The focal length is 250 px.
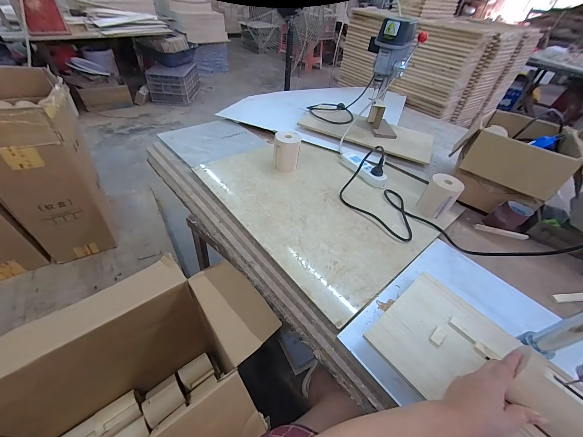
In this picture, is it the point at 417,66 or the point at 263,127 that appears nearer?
the point at 263,127

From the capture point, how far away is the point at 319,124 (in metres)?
0.948

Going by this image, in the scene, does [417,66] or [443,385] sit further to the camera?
[417,66]

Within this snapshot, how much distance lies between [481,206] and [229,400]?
30.97 inches

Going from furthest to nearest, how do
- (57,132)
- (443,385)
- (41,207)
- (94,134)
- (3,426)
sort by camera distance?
(94,134), (41,207), (57,132), (3,426), (443,385)

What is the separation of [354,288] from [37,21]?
254.8 centimetres

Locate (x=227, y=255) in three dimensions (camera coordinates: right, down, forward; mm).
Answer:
(-155, 90, 596)

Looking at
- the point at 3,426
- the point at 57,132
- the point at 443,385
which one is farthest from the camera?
the point at 57,132

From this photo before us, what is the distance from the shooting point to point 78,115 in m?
2.085

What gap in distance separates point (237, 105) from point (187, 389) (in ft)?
3.553

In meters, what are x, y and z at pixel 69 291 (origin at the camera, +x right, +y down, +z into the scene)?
(-0.911, 0.298, 1.018)

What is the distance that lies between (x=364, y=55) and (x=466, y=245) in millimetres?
1316

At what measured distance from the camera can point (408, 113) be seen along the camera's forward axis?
1.181 meters

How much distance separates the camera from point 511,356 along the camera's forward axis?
342 mm

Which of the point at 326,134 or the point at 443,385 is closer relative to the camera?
the point at 443,385

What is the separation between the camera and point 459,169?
2.261 feet

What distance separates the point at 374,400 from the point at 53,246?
1.305 m

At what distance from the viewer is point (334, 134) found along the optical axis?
3.011ft

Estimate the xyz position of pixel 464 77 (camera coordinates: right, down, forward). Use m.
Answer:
(0.882, -0.719, 1.264)

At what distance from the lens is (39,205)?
0.910 metres

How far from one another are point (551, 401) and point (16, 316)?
1.488 m

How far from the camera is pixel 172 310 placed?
65.9cm

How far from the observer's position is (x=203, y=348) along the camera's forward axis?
0.859 m
